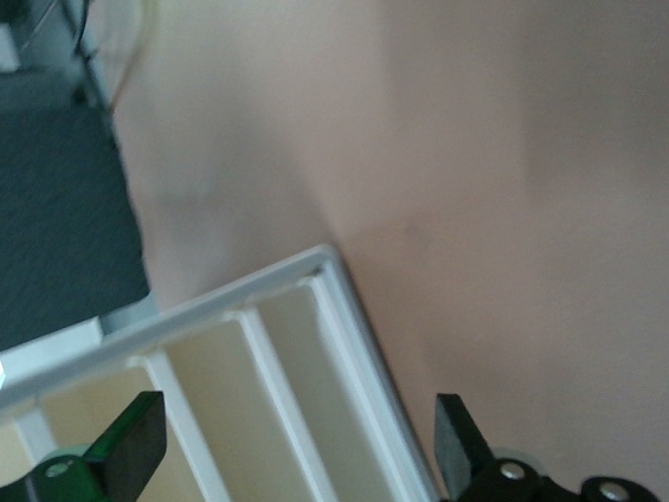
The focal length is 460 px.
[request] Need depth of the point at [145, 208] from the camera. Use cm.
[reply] Around 64 cm
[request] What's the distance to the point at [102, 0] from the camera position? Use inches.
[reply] Around 21 in
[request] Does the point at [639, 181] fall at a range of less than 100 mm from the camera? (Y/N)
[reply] N
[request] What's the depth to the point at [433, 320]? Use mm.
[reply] Around 315 mm
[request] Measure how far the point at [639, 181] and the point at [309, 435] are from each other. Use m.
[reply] Around 0.25 m
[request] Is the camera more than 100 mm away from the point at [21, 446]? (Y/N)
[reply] Y
